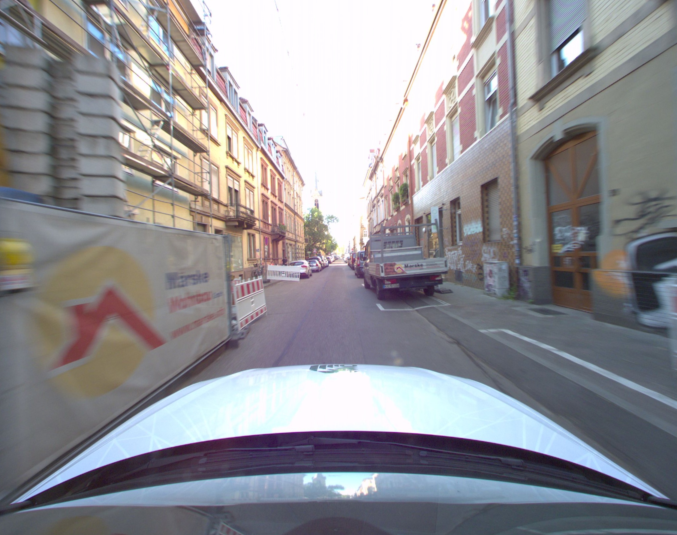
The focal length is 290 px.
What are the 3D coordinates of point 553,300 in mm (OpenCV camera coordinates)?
(5377, 802, 7556)

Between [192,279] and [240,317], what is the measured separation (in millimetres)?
2314

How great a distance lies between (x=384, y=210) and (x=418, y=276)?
950 inches

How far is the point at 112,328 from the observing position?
8.36 feet

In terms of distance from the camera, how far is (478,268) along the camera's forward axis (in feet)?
35.8

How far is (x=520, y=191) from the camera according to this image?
8077 millimetres

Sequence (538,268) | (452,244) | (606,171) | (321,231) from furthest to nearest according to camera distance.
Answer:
(321,231), (452,244), (538,268), (606,171)

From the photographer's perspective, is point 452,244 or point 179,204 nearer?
point 179,204

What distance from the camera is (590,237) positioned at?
20.8ft

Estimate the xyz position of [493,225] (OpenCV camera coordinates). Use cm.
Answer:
(527, -144, 1008)

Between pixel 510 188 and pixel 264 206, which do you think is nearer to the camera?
pixel 510 188

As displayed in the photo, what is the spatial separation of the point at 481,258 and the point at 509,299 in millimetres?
2695

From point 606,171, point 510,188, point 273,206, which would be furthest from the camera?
point 273,206

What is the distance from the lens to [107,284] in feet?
8.21

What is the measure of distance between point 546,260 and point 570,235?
90cm

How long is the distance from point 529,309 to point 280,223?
24.9 metres

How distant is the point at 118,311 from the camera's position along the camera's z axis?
2630 millimetres

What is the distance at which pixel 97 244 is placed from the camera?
2417 mm

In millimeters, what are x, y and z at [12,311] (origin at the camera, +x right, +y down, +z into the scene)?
(-2023, 265, 1747)

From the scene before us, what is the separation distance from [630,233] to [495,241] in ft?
14.4

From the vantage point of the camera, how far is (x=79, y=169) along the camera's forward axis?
4.06 meters

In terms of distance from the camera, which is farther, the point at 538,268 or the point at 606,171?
the point at 538,268

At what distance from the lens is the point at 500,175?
8970 millimetres
